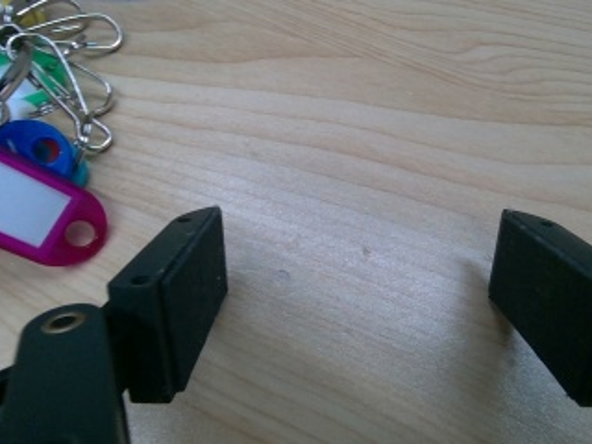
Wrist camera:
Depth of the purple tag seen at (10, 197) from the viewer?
10.2 cm
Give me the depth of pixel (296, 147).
12.7 cm
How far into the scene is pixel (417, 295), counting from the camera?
10.3 cm
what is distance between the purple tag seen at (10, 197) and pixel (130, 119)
4.7 cm
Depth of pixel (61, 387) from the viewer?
5.0 cm
